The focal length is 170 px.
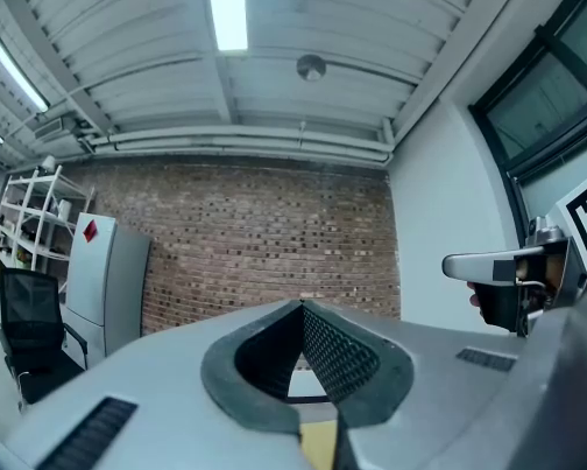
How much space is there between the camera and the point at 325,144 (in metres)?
1.561

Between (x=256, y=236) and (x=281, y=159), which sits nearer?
(x=256, y=236)

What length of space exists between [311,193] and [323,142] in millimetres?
522

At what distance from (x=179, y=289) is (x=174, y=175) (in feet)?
3.988

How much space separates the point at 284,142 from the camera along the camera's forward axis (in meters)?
1.542

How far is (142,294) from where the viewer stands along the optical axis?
1410mm

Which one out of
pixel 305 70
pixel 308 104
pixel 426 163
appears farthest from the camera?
pixel 308 104

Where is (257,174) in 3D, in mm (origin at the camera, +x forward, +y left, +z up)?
(1774, 380, 637)

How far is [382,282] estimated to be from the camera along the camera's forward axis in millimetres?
1657

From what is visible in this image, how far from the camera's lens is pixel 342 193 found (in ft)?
5.966

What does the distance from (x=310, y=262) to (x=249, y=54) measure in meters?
1.884

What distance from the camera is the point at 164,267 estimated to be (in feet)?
4.912

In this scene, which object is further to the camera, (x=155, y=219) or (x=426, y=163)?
(x=155, y=219)

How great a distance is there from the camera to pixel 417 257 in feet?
4.789

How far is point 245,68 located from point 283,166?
102.7cm

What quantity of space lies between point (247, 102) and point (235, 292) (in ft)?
6.009

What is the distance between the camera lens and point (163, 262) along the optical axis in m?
1.504

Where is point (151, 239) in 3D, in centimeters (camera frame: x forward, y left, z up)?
(153.2, 143.6, -7.7)

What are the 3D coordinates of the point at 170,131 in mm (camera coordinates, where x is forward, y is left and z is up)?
(1356, 1223, 987)

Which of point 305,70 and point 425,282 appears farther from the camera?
point 425,282

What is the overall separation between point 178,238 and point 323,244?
1413mm

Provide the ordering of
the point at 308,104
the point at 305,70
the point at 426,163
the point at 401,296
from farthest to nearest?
the point at 401,296
the point at 308,104
the point at 426,163
the point at 305,70

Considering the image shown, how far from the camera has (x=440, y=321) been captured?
43.82 inches
